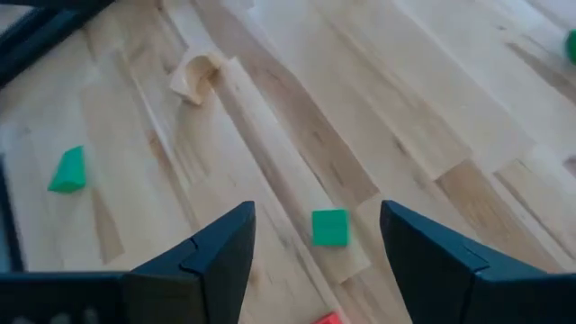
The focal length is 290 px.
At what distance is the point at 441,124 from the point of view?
277 mm

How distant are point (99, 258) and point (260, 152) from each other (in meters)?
0.226

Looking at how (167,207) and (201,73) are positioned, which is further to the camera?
(201,73)

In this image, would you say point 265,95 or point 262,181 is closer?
point 262,181

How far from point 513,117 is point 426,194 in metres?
0.106

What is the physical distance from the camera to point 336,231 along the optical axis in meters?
0.248

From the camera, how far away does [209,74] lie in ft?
1.181

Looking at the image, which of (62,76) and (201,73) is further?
(62,76)

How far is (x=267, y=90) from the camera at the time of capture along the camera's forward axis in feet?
1.093

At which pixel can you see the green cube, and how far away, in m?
(328,228), 0.251 m

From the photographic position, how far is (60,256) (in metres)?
0.348

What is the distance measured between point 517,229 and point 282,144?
224mm

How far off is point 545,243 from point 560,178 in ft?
0.185

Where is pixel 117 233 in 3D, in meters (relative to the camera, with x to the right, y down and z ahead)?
(-0.205, 0.082, 0.337)

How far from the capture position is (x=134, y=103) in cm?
38.0

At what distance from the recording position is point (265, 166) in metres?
0.311

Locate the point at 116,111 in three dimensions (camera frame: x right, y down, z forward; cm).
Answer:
(-23.5, -6.9, 38.4)

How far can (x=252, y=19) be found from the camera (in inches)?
14.36
